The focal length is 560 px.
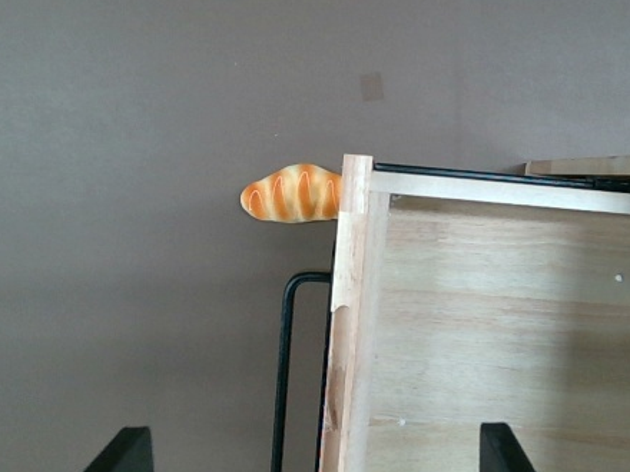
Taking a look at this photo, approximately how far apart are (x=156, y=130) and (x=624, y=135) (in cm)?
52.5

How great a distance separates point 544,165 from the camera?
1.784 ft

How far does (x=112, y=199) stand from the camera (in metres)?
0.647

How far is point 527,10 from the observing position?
23.17 inches

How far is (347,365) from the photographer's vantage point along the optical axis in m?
0.333

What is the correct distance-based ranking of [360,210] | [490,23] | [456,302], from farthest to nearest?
[490,23] → [456,302] → [360,210]

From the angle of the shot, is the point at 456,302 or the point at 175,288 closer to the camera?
the point at 456,302

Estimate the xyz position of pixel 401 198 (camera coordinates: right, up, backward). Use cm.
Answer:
(6.4, 2.8, -40.8)

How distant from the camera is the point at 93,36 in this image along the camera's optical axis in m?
0.628

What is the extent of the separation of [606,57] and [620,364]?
354 millimetres

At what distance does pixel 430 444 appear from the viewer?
43.3 cm

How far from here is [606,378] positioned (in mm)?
416

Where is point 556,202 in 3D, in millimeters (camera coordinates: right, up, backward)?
(152, 21, -339)

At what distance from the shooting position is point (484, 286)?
1.362 feet

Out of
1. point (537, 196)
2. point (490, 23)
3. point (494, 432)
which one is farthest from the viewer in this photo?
point (490, 23)

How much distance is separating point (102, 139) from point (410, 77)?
35.2cm

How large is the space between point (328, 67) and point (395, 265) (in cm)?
28.9

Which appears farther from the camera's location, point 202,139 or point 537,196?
point 202,139

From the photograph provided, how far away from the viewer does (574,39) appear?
0.588 metres

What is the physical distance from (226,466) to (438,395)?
352 mm

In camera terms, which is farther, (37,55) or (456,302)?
(37,55)

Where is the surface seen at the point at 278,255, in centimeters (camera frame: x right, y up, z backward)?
(-4.1, -2.2, -64.0)

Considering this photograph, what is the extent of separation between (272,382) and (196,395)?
0.091 metres
